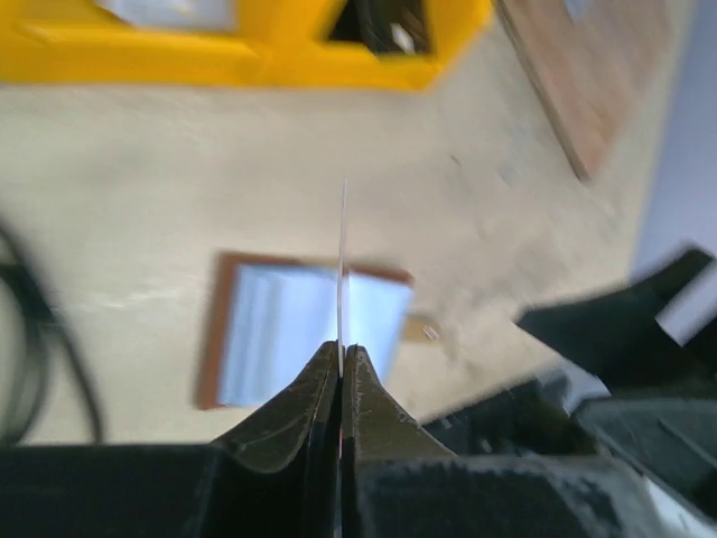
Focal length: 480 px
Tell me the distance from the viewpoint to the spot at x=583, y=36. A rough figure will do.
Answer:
0.46 m
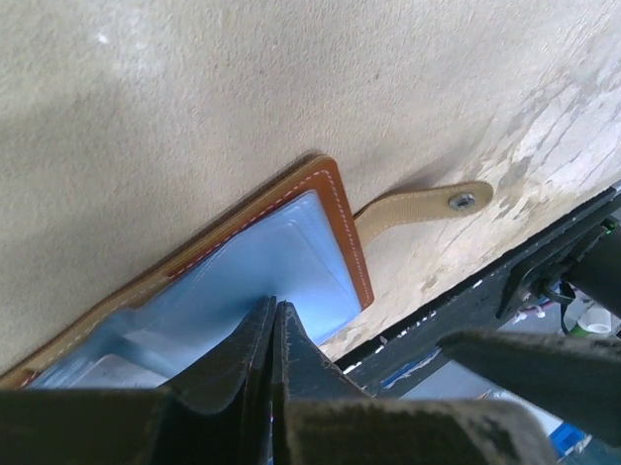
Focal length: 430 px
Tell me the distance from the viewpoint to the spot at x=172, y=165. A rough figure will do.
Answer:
0.10 m
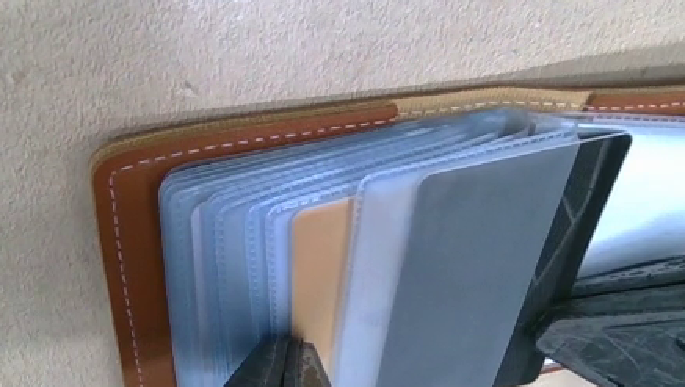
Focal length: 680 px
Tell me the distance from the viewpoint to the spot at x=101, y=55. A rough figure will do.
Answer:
0.10 m
